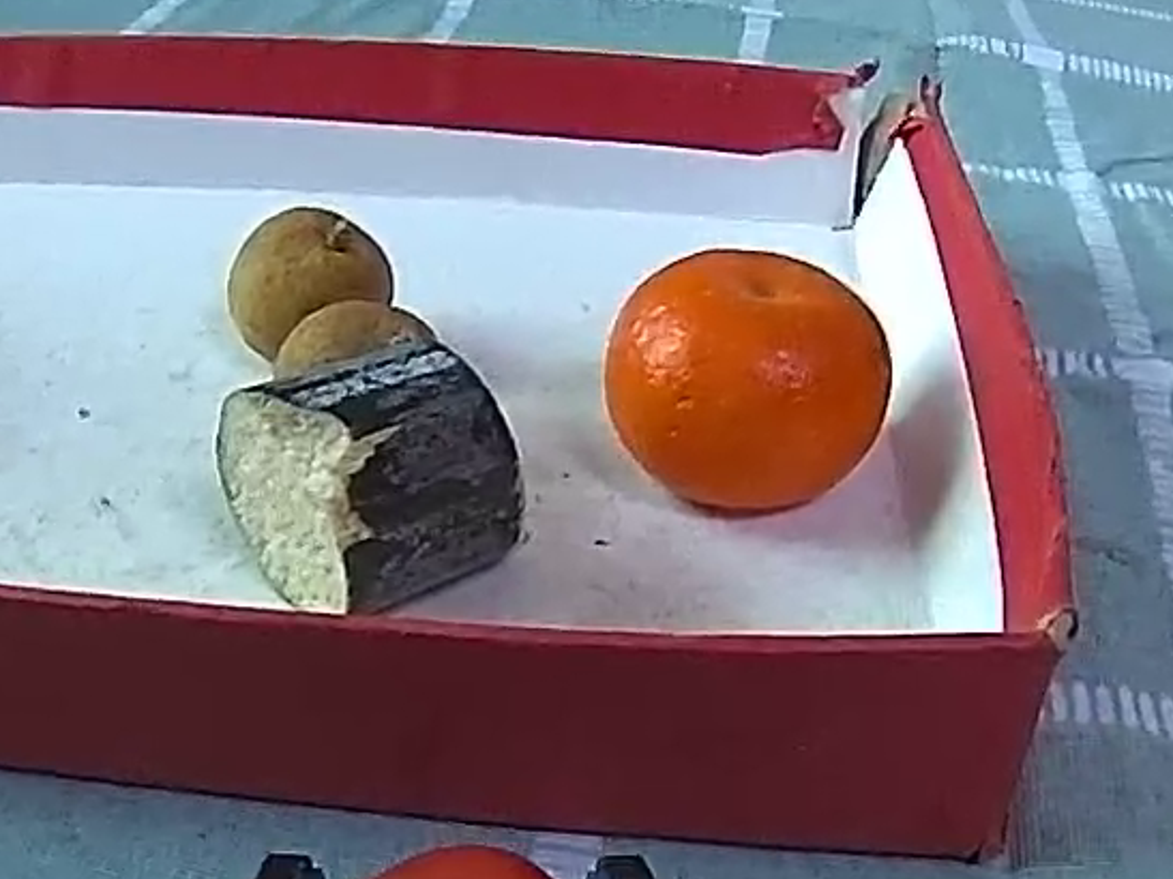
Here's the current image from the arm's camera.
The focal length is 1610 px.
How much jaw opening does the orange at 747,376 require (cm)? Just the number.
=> 4.5
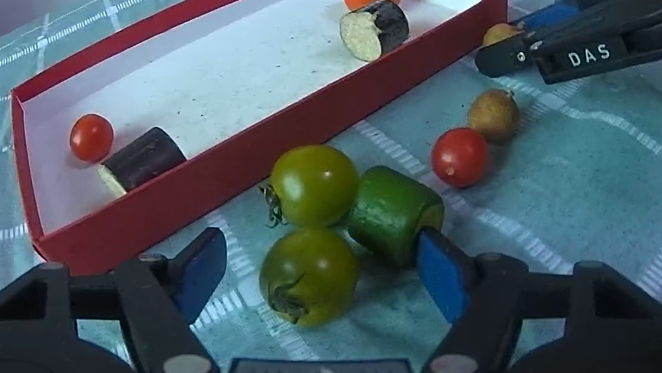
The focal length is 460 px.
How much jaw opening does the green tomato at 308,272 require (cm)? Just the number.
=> 3.1
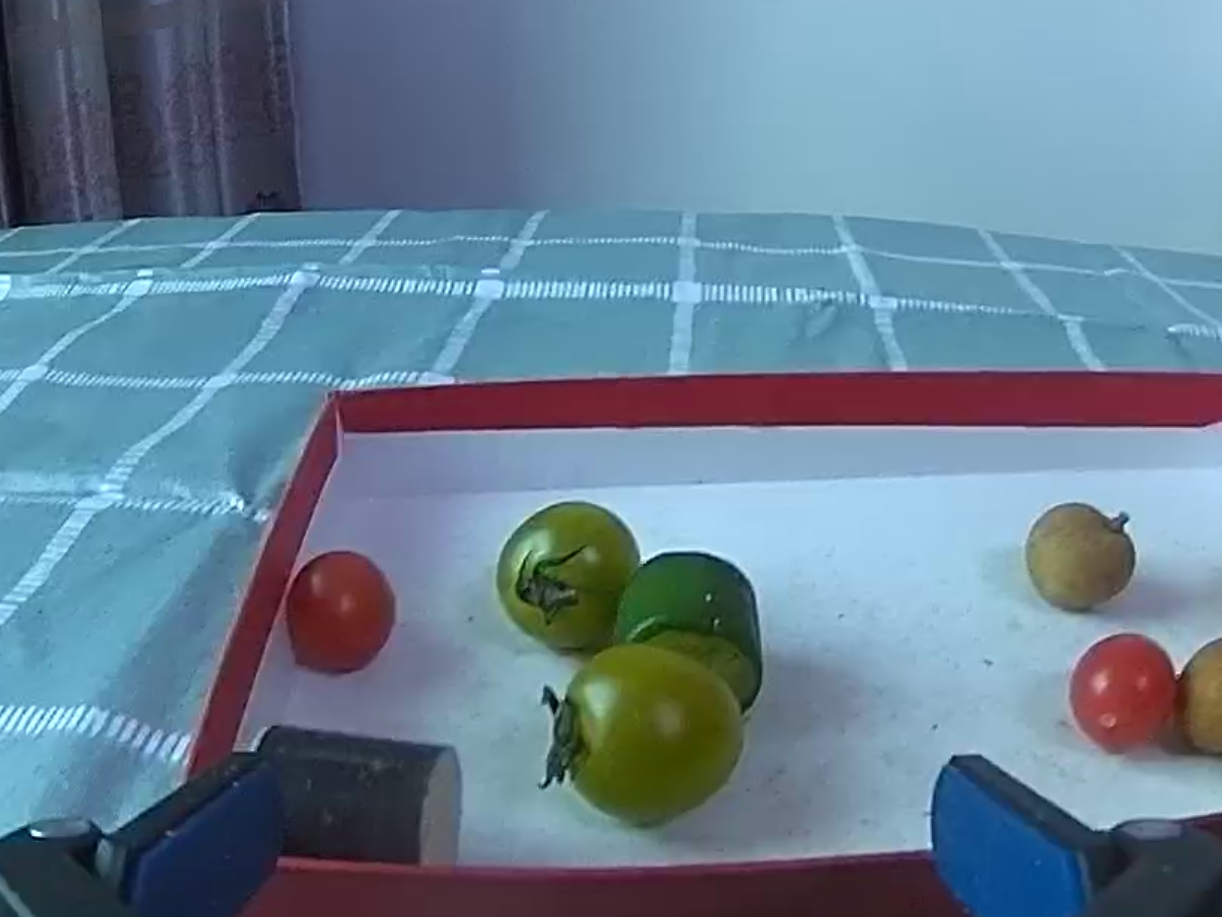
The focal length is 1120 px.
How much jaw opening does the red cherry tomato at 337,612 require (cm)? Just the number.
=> 2.6
